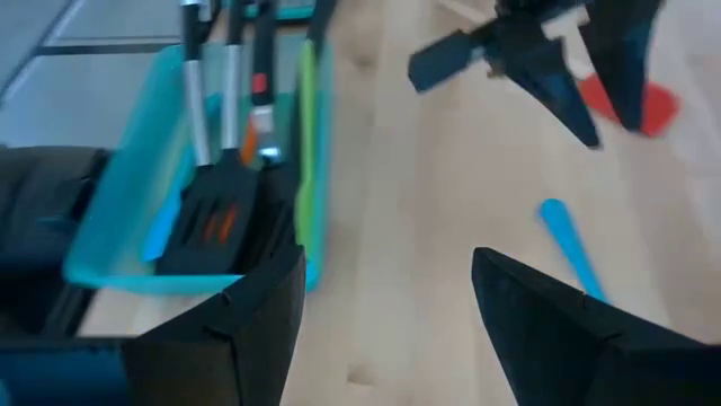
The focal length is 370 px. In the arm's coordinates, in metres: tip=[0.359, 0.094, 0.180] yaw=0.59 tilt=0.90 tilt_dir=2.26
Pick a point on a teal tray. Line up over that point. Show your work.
Teal tray: pixel (124, 214)
Spot straight below the gripper: (404, 357)
Gap right in the image ~ -0.244 m
Gap up in the image ~ 0.116 m
Image right, in the arm's axes = (cos(yaw), sin(yaw)) = (cos(0.59), sin(0.59)) = (0.831, 0.556)
Image up, in the arm's axes = (-sin(yaw), cos(yaw)) = (-0.556, 0.831)
Move = gap right * image right + gap up * image up = -0.244 * (0.831, 0.556) + 0.116 * (-0.556, 0.831) = (-0.267, -0.039) m
Goal = tip + move = (0.359, 0.094) + (-0.267, -0.039) = (0.092, 0.055) m
Length of the move = sqrt((-0.267)**2 + (-0.039)**2) = 0.270 m
Lined up already (within 0.02 m)? 0.270 >= 0.02, so no
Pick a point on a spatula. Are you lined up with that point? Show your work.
Spatula: pixel (569, 244)
Spot straight below the gripper: (404, 357)
Gap right in the image ~ 0.141 m
Gap up in the image ~ 0.086 m
Image right, in the arm's axes = (cos(yaw), sin(yaw)) = (cos(0.59), sin(0.59)) = (0.831, 0.556)
Image up, in the arm's axes = (-sin(yaw), cos(yaw)) = (-0.556, 0.831)
Move = gap right * image right + gap up * image up = 0.141 * (0.831, 0.556) + 0.086 * (-0.556, 0.831) = (0.069, 0.150) m
Goal = tip + move = (0.359, 0.094) + (0.069, 0.150) = (0.428, 0.244) m
Length of the move = sqrt(0.069**2 + 0.150**2) = 0.165 m
Lined up (within 0.02 m)? 0.165 >= 0.02, so no
